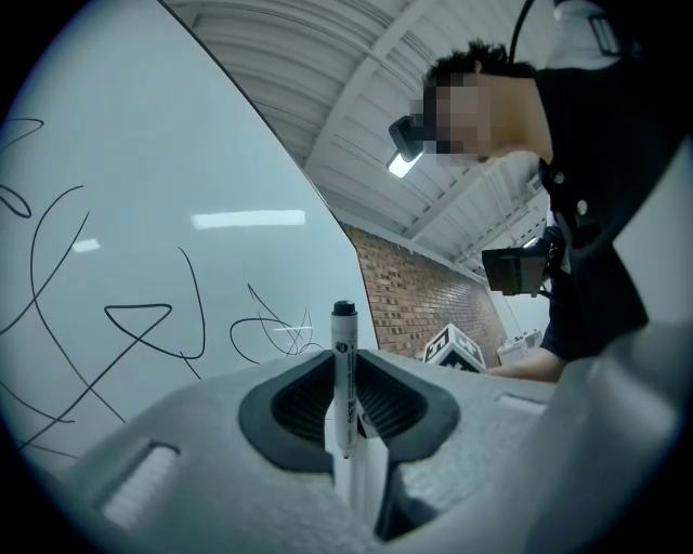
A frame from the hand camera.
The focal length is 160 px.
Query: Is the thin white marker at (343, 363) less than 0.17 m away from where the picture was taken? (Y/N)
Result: Y
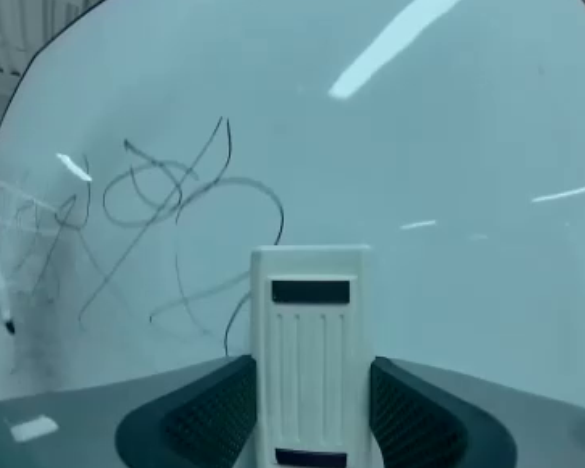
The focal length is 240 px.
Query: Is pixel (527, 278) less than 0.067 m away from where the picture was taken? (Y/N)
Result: N
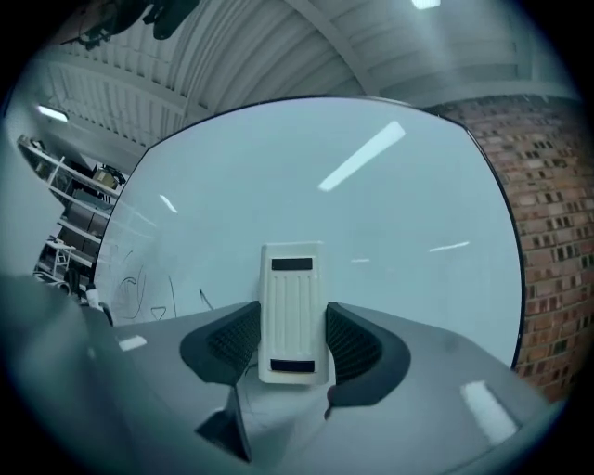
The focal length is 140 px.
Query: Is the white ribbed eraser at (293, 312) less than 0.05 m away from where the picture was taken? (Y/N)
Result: N
